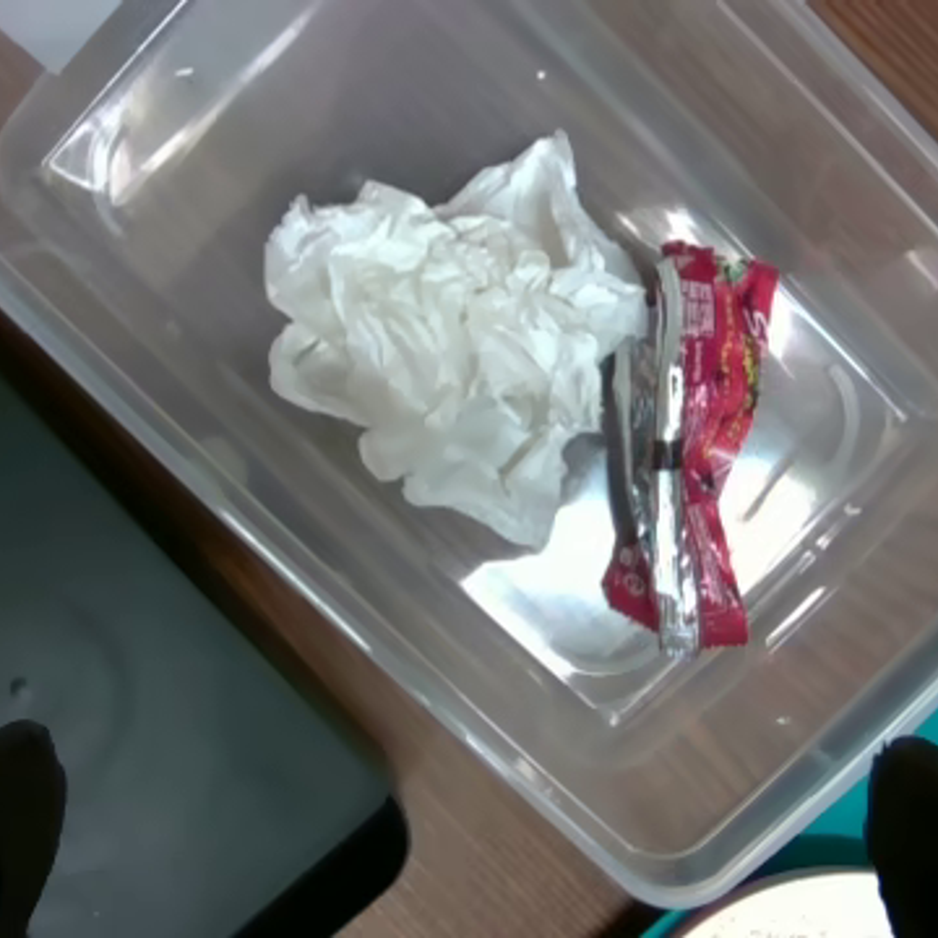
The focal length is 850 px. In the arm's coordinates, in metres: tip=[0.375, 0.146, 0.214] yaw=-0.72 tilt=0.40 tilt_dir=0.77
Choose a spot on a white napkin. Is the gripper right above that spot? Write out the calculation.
White napkin: pixel (462, 303)
Spot straight below the gripper: (447, 528)
Offset right in the picture ≈ 0.004 m
Offset up in the picture ≈ 0.076 m
Picture right, in the arm's axes = (cos(yaw), sin(yaw)) = (cos(-0.72), sin(-0.72)) = (0.752, -0.659)
Picture up, in the arm's axes = (-sin(yaw), cos(yaw)) = (0.659, 0.752)
Move = offset right × picture right + offset up × picture up = 0.004 × (0.752, -0.659) + 0.076 × (0.659, 0.752) = (0.053, 0.055) m
Goal = tip + move = (0.375, 0.146) + (0.053, 0.055) = (0.428, 0.201) m
Distance to move = √(0.053² + 0.055²) = 0.076 m
Lined up (within 0.02 m)? 0.076 ≥ 0.02, so no
